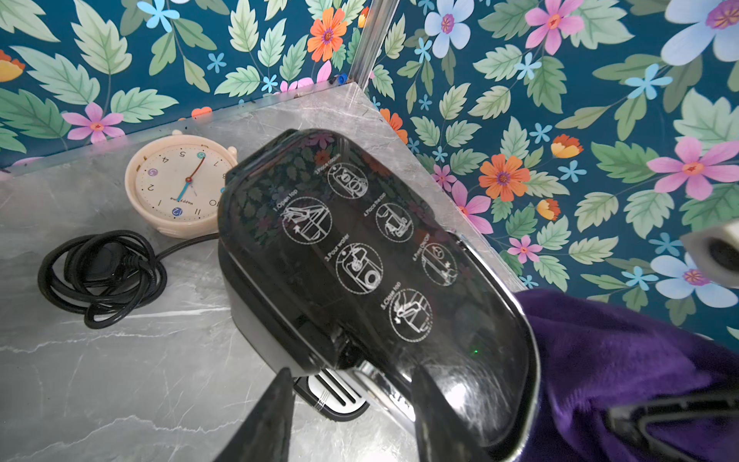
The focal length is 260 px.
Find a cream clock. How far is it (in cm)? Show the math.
Location: (180, 186)
Endpoints: (161, 233), (190, 135)
Apparent size = sqrt((190 - 161)**2 + (233 - 135)**2) = 102 px
Real size ~ 12.9 cm
Depth = focal length * real size / apparent size = 260 * 12.9 / 102 = 32.9 cm
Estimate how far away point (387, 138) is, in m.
0.511
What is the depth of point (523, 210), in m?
0.486
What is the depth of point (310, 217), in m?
0.125
